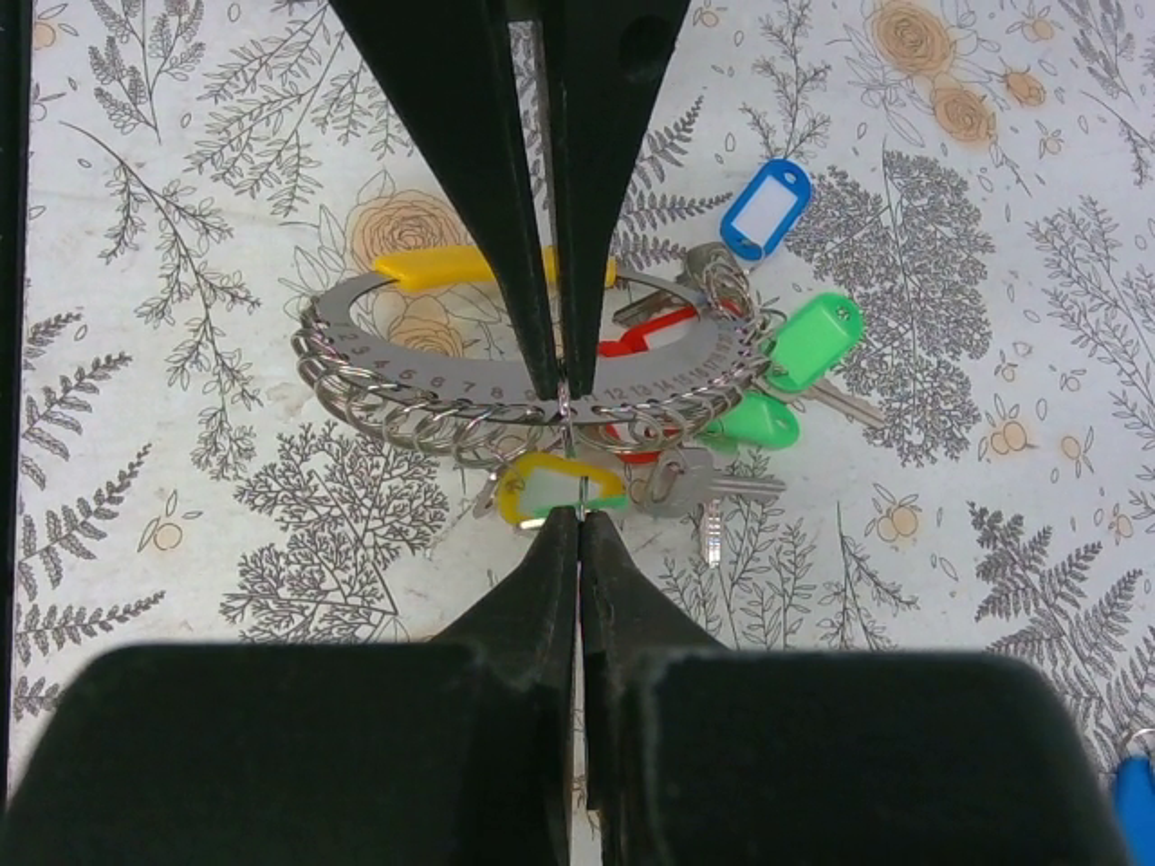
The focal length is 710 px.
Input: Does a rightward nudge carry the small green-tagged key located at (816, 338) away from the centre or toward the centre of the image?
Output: away from the centre
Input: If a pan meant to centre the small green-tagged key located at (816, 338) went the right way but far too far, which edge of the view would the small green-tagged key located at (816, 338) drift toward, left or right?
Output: left
